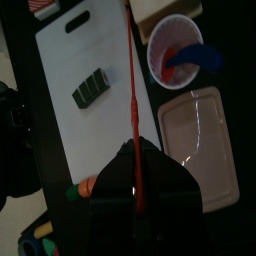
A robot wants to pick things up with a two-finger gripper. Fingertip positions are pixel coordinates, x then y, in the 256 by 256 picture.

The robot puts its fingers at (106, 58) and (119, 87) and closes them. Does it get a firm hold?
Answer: No

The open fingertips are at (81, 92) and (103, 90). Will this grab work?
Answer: No

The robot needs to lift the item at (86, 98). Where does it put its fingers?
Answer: [[95, 68], [108, 97]]

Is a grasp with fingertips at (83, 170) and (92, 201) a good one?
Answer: Yes

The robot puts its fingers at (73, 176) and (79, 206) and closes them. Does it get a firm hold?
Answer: Yes

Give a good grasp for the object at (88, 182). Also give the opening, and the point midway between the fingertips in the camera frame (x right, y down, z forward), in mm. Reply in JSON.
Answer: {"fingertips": [[83, 171], [84, 201]], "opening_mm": 65, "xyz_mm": [-129, 124, 444]}

